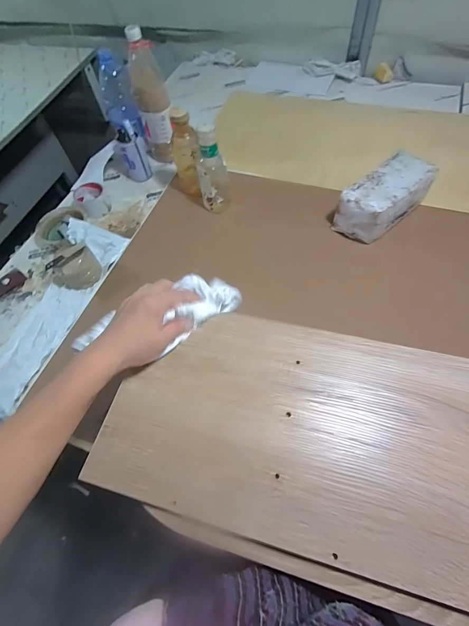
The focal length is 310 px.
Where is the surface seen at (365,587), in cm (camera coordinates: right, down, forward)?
(11.7, 24.3, 27.8)

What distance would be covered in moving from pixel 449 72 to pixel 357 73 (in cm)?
29.2

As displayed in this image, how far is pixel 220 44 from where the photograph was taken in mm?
1249

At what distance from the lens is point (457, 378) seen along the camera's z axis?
0.354 meters

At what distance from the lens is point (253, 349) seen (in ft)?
1.264

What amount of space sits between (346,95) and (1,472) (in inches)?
52.30

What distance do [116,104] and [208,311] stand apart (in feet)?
2.677

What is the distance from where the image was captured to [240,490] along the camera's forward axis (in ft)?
1.058

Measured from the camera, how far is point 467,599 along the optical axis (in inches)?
10.56

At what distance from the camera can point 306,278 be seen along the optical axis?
0.779 meters

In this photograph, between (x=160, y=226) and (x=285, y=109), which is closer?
(x=160, y=226)

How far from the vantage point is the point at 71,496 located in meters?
1.239

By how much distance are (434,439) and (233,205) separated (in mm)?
646

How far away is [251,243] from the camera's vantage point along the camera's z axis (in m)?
0.792

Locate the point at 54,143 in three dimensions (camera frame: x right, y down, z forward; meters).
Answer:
(-0.960, -0.906, 1.673)

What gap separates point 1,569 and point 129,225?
1221mm

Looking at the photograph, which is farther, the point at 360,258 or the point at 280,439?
the point at 360,258

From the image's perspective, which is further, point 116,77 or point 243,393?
point 116,77

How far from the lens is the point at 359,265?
0.734 meters

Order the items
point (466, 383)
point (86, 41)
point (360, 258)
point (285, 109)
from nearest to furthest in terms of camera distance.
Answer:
point (466, 383), point (360, 258), point (285, 109), point (86, 41)

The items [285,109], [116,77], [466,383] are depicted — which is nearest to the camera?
[466,383]

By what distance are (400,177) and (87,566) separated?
1608 millimetres

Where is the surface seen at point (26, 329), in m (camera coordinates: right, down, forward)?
(-0.455, 0.036, 0.687)
